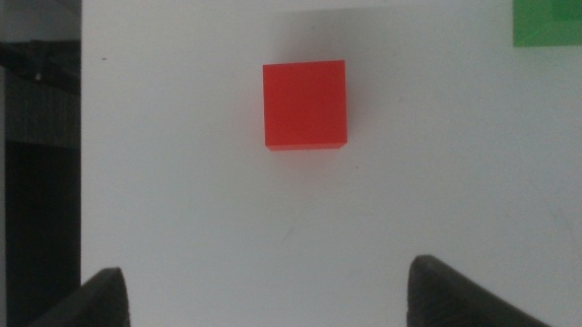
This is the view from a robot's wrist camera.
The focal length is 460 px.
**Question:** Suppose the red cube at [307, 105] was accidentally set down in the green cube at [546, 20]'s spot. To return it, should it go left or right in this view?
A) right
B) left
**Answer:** B

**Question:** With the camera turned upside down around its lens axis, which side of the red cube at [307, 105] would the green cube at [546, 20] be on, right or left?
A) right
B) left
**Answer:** B

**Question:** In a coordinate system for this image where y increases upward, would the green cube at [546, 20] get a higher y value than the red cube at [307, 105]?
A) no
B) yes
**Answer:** B

